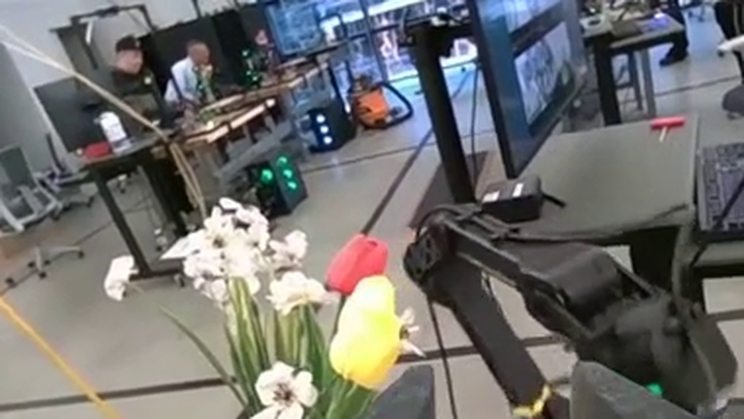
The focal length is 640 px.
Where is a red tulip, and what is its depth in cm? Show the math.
Pixel: (359, 263)
Edge pixels: (328, 280), (385, 245)
Apparent span = sqrt((385 - 328)**2 + (280 - 245)**2) = 67 px
Physical span ~ 4.5 cm
Distance from the camera = focal length * physical span / apparent span = 640 * 4.5 / 67 = 43.0 cm
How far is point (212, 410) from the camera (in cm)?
276.2
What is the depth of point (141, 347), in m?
3.464
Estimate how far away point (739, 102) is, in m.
2.866
